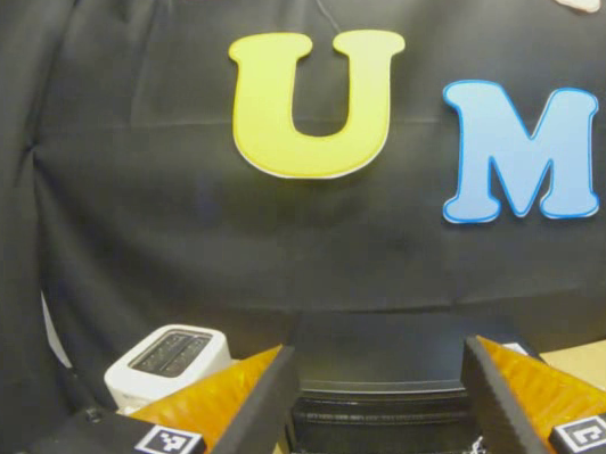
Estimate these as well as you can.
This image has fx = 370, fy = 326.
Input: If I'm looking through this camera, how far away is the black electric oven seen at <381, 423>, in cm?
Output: 46.4 cm
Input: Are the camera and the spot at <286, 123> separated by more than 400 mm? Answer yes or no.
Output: Yes
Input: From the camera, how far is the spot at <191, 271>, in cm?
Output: 73.3 cm
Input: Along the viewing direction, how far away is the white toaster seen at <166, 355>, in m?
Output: 0.493 m
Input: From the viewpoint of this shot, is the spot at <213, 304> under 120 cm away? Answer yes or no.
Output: Yes
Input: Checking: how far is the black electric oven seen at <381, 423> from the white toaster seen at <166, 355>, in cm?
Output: 33.2 cm
